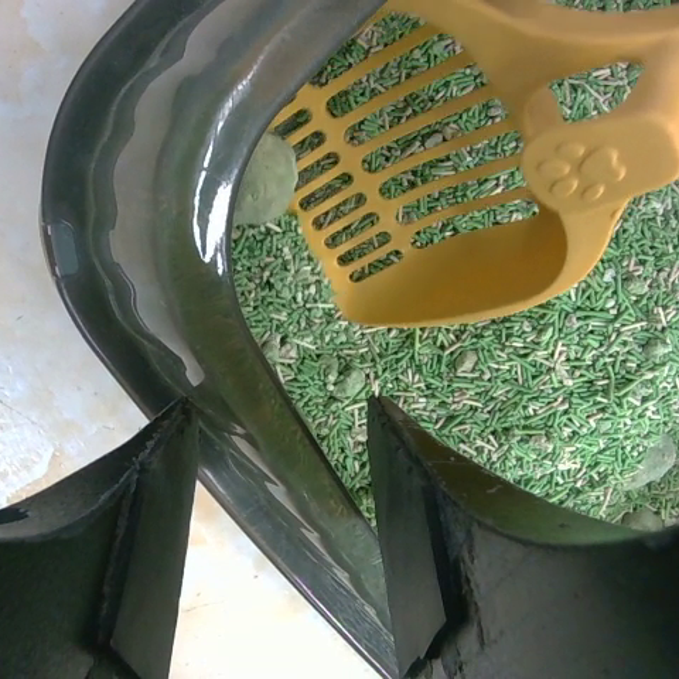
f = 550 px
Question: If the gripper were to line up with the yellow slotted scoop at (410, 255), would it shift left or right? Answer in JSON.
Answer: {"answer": "right"}

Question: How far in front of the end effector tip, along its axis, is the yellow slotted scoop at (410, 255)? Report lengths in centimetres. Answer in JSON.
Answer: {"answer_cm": 7.0}

